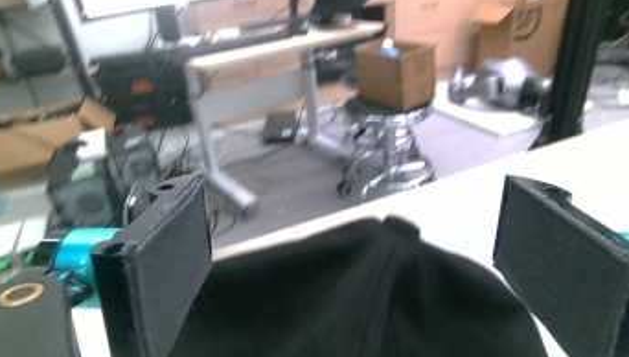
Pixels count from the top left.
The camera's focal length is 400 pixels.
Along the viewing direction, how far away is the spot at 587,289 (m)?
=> 0.074 m or so.
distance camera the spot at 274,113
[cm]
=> I'd say 256.0 cm.
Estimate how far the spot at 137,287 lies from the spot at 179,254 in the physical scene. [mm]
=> Estimated: 16 mm.
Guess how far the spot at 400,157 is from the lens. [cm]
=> Around 172.6 cm.
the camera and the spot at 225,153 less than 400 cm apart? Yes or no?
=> Yes.
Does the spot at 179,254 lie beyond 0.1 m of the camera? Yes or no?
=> No.
